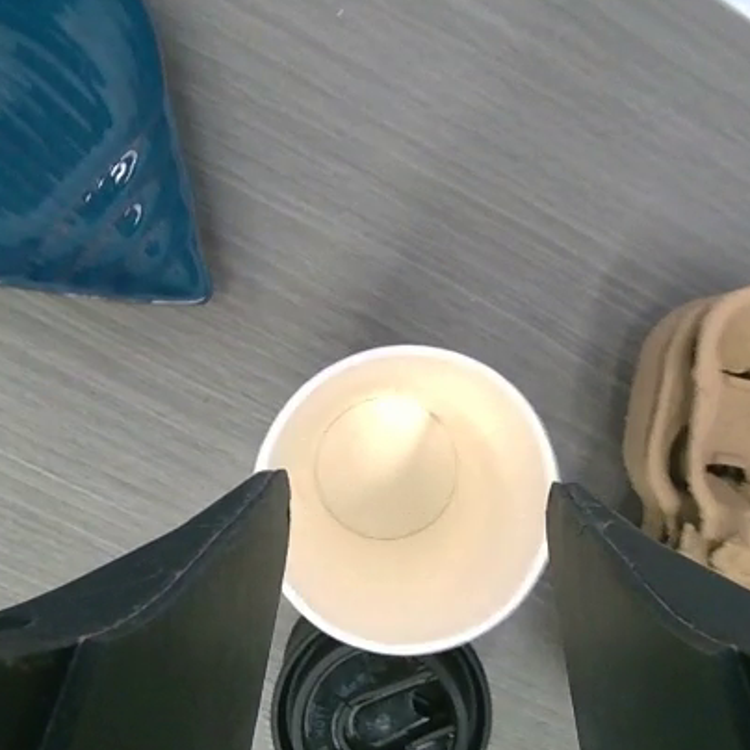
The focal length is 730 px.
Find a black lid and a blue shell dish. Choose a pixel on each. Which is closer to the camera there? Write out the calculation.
Black lid: at (381, 736), depth ≈ 28.3 cm
Blue shell dish: at (6, 142), depth ≈ 31.2 cm
Depths: 28.3 < 31.2
Answer: black lid
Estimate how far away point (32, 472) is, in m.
0.33
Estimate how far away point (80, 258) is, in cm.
31.0
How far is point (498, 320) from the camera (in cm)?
35.8
